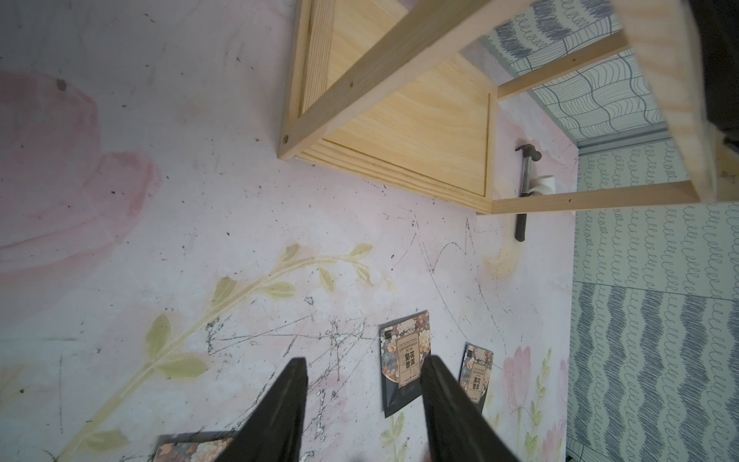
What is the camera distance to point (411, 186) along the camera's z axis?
0.277m

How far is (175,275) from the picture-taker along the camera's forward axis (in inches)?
7.00

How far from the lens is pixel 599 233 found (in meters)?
0.661

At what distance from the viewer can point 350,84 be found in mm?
127

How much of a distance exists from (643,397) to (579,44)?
0.678 meters

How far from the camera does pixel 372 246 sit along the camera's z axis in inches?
10.87

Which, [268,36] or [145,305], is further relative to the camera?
[268,36]

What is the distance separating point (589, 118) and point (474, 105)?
0.466 m

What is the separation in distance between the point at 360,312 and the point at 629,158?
31.48 inches

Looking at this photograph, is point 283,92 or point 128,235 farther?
point 283,92

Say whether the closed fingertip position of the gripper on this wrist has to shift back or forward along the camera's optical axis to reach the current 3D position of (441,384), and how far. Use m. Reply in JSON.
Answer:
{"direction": "back", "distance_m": 0.017}

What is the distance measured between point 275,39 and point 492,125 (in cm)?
30.4

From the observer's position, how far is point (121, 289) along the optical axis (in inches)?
6.38

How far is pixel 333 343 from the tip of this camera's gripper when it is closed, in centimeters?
16.4

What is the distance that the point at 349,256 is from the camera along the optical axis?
0.850 feet

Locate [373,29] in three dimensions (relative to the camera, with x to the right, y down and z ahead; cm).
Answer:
(0.8, -18.1, 25.5)

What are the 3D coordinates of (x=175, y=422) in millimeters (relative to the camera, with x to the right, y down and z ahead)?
(-129, 126, 176)

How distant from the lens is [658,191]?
24.0cm

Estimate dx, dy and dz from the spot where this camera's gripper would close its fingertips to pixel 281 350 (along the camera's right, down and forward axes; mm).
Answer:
(-70, 48, 123)

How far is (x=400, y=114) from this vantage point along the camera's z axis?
0.275m

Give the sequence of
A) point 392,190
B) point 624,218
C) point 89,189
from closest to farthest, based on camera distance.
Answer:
1. point 89,189
2. point 392,190
3. point 624,218

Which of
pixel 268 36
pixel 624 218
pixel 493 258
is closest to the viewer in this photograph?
pixel 268 36

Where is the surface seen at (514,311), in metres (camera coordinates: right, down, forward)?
(0.260, 0.140, 0.450)

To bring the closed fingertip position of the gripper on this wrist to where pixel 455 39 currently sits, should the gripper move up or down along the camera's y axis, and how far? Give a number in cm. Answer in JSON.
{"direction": "up", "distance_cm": 10.5}

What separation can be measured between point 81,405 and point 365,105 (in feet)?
0.743

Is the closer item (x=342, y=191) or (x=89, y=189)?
(x=89, y=189)

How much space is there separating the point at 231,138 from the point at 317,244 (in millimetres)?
106
